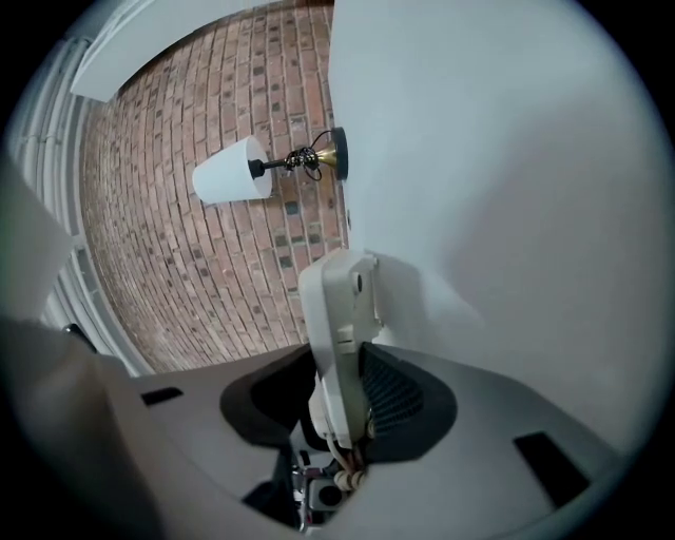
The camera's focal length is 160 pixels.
### What is the depth value of the surface at column 237, row 164? Use cm.
26.4

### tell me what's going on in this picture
a sideways wide-angle view shows gripper jaws at an off-white plastic object, with a lamp on a pale surface and a wall behind it.

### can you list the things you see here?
there's a lamp, a brick wall, a pale surface, an off-white plastic object and a gripper.

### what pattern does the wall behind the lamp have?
brick

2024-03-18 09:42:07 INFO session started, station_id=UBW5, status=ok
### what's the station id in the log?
the station id is UBW5.

